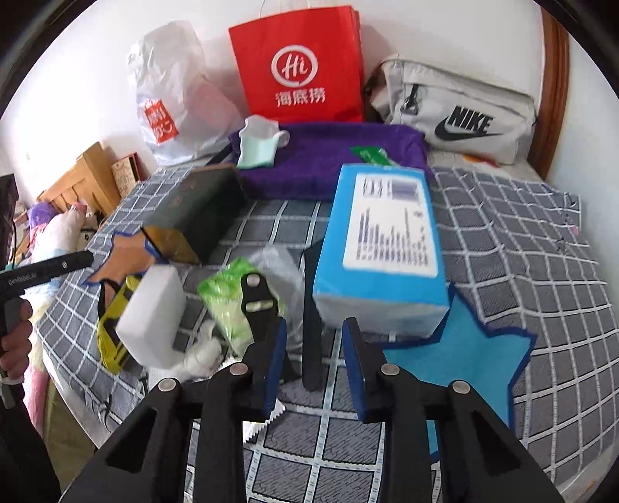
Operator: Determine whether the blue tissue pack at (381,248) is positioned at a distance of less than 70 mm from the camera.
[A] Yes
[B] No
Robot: B
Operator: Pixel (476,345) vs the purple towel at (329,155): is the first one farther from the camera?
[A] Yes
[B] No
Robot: B
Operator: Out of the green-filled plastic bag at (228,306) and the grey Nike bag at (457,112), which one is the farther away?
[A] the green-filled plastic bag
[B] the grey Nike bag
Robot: B
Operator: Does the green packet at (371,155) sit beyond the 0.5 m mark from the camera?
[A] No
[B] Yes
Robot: A
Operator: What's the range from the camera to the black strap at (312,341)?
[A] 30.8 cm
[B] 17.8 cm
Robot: B
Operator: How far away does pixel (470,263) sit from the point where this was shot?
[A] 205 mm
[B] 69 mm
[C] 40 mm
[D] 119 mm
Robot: A
